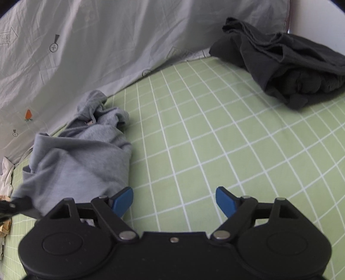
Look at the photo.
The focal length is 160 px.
What's the distance from my viewpoint to the folded black garment at (287, 67)?
Options: 57 mm | 97 mm | 33 mm | 167 mm
Answer: 167 mm
What's the camera's distance to the point at (210, 138)?
Options: 241 mm | 148 mm
Answer: 241 mm
the depth at the point at (260, 44)?
Options: 331 mm | 964 mm | 565 mm | 194 mm
Answer: 194 mm
Find the distance between the point at (150, 77) and the camera.
Options: 228 mm | 126 mm | 747 mm | 413 mm
Answer: 413 mm
